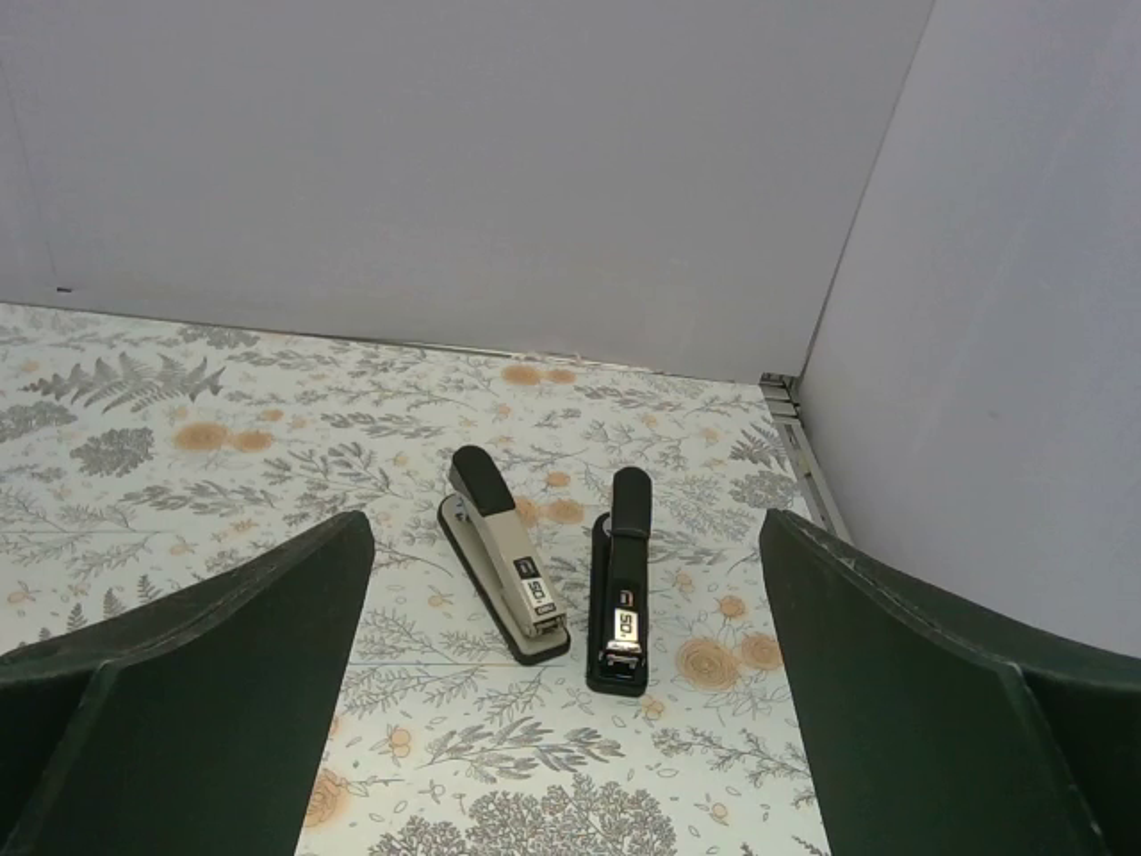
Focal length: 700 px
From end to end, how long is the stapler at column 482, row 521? 14.8 cm
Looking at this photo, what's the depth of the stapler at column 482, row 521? 45.9 cm
